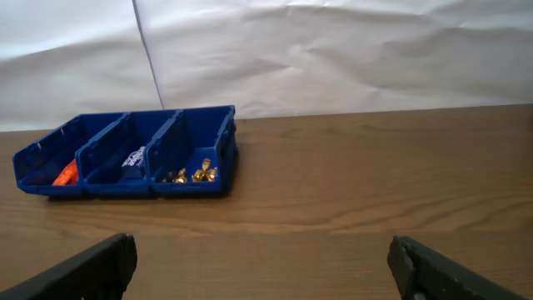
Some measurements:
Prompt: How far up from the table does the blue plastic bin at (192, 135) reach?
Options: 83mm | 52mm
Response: 83mm

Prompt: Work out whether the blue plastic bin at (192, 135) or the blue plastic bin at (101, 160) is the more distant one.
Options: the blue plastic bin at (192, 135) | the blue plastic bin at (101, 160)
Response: the blue plastic bin at (192, 135)

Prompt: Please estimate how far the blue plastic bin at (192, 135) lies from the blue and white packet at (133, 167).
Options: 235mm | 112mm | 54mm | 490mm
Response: 112mm

